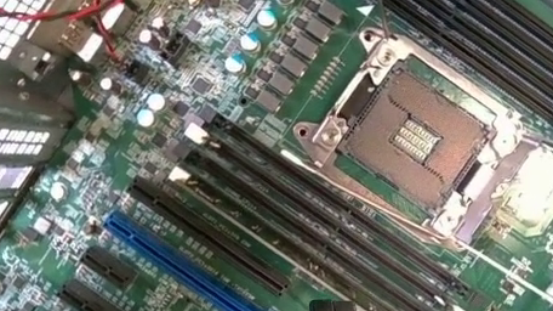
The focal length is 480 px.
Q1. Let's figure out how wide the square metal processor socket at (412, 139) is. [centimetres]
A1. Approximately 5.8 centimetres.

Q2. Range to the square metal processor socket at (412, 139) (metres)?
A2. Approximately 0.233 metres.

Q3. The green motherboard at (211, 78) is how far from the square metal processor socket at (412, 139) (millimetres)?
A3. Approximately 103 millimetres.

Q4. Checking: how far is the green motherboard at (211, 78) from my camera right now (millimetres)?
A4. Approximately 234 millimetres.

